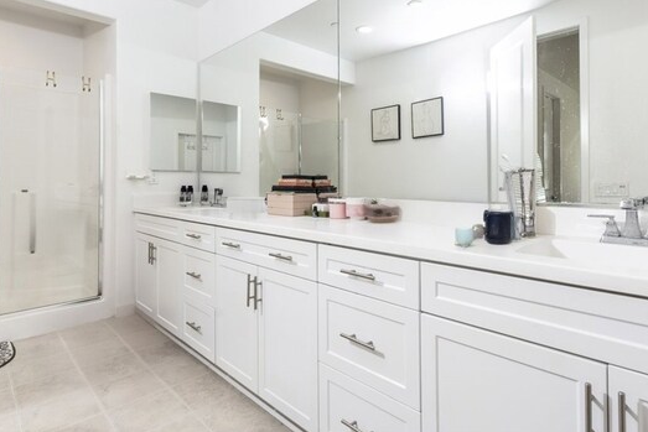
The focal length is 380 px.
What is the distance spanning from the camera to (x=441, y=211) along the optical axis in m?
1.75

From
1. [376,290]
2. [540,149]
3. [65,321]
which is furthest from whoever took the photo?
[65,321]

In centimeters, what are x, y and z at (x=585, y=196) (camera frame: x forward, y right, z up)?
(135, 95, 7)

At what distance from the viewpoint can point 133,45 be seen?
3.02 meters

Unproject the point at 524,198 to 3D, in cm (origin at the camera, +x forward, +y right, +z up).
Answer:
(140, 76, 7)

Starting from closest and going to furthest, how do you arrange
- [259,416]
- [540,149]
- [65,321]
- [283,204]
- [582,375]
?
[582,375] < [540,149] < [259,416] < [283,204] < [65,321]

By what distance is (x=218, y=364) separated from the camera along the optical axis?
1.99 m

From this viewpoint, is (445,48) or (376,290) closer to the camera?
(376,290)

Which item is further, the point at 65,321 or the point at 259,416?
the point at 65,321

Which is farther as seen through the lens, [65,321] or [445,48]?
[65,321]

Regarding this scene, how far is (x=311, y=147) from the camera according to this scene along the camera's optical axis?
7.98ft

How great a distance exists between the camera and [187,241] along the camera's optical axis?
7.40 ft

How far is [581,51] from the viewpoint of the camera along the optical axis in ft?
4.32

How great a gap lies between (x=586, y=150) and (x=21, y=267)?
371cm

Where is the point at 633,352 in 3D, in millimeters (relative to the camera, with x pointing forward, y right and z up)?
(753, 624, -274)

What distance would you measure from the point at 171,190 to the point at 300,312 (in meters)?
2.26

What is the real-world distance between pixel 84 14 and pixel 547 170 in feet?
10.9

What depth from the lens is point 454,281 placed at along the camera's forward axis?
1.03m

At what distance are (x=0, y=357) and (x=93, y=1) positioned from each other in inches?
99.9

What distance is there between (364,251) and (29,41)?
3.82m

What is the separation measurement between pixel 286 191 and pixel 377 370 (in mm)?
1238

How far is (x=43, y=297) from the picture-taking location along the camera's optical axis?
2.94 metres

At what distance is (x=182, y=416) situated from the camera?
1.74 m
